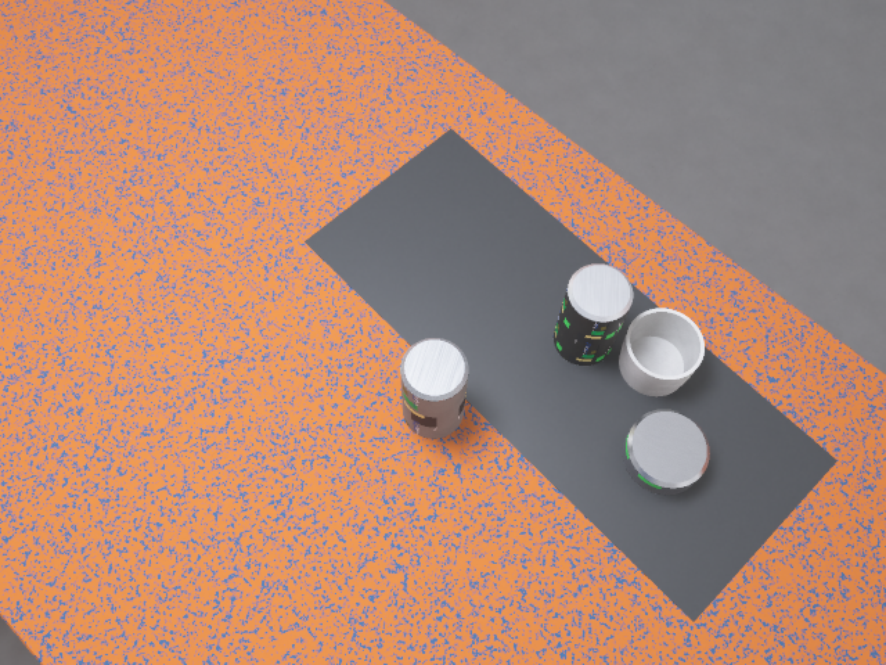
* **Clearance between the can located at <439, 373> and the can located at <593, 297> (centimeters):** 12.1
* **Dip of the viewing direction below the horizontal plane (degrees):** 65
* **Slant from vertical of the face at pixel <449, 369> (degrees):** 90
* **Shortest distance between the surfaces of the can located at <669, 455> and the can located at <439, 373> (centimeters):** 17.2
